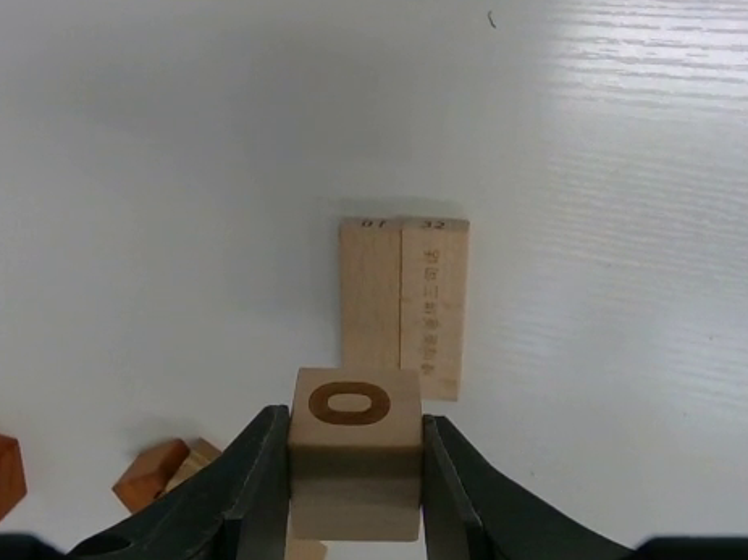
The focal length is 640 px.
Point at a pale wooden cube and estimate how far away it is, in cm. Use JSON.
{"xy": [356, 428], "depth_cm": 13.3}
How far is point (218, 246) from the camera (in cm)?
27.3
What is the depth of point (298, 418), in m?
0.136
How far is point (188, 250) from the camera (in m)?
0.277
